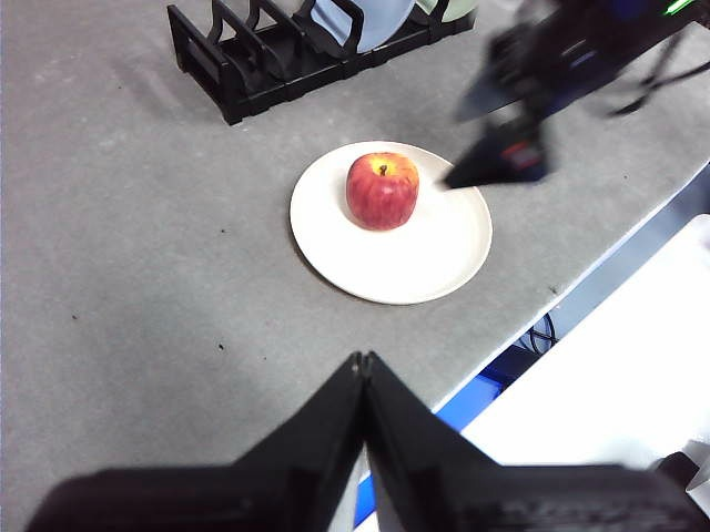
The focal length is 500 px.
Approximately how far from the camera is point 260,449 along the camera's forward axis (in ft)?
0.274

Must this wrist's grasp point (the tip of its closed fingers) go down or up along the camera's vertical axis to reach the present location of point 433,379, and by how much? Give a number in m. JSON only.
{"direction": "down", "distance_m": 0.071}

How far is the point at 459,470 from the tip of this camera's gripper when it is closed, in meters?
0.077

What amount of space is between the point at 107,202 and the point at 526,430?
44.4cm

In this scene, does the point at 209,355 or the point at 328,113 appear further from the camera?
the point at 328,113

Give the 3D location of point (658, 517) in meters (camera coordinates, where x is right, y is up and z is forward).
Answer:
(0.030, -0.026, 0.052)

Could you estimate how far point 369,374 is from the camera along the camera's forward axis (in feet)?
0.377

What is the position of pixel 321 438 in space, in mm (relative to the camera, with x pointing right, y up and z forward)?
(-7, -30, 87)

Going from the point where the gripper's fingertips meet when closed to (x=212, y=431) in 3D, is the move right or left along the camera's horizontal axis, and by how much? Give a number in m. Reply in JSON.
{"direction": "left", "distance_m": 0.116}

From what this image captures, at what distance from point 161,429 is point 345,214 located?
255mm

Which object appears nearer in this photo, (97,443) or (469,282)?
(97,443)

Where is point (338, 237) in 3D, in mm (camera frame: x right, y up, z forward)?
(-24, 28, 492)

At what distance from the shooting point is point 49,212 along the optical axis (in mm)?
476

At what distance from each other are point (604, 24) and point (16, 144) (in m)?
0.544

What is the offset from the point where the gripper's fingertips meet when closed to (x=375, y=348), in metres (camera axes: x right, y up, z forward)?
(0.011, -0.046, 0.311)

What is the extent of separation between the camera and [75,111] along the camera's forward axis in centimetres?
54.9

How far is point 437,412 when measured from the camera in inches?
16.92

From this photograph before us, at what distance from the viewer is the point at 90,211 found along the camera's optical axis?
48.3 cm

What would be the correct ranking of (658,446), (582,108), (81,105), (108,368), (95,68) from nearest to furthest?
(108,368) < (658,446) < (81,105) < (95,68) < (582,108)

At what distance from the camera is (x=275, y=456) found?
0.267ft

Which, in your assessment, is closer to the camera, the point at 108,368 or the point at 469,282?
the point at 108,368

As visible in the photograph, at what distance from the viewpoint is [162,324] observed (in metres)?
0.431

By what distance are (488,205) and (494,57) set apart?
0.601ft

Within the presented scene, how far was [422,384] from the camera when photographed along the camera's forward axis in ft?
1.411

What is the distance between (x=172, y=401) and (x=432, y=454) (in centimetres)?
36.3

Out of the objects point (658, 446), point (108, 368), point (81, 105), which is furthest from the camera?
point (81, 105)

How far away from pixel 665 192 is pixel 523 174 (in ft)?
0.988
